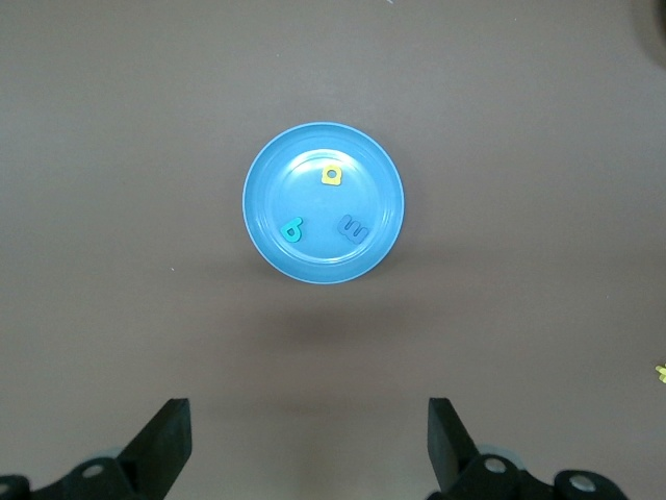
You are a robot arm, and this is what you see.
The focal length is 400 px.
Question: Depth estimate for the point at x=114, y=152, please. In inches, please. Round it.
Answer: About 20 inches.

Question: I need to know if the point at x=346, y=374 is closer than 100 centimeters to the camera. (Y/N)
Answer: Y.

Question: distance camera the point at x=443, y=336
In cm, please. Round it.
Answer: About 55 centimeters.

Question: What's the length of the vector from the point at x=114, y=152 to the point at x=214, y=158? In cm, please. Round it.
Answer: About 13 centimeters.

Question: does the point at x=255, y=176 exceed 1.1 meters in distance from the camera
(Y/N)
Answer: N.

